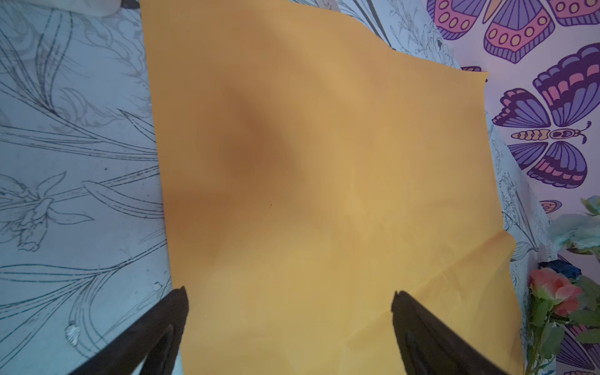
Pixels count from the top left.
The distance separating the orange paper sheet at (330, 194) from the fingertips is 4.9 inches.
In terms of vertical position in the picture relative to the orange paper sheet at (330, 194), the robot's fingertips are further down.
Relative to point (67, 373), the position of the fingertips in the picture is higher.
